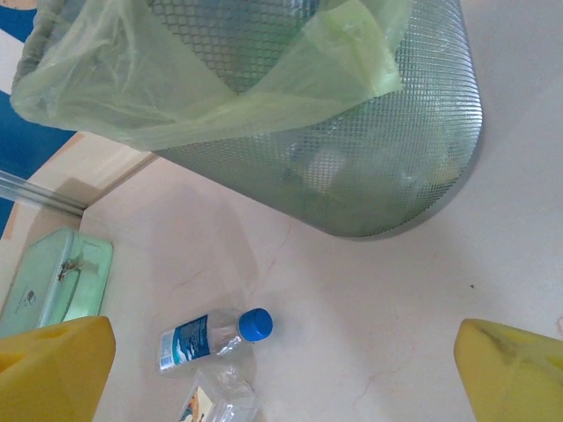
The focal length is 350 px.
Estimate the true distance between the bin located at column 353, row 132 and the blue-capped bottle located at column 210, row 334. [mm] No need to be exact.
256 mm
How much distance lies between point column 464, row 407 and point column 299, row 134, point to point? [mm] No need to be exact.
222 mm
Work out how far point column 20, row 98 is from the camera's viewpoint. [mm] No need to be exact.
137 mm
Now find how far point column 319, row 154 is from point column 428, row 345. [mm] No need to be exact.
182 mm
When you look at this photo, can you tell me which of the two, point column 464, row 407 or the blue-capped bottle located at column 210, row 334, is positioned farther away from the camera that took it?
the blue-capped bottle located at column 210, row 334
Does the camera see point column 299, row 134 from a shorter distance than point column 265, row 355?
yes
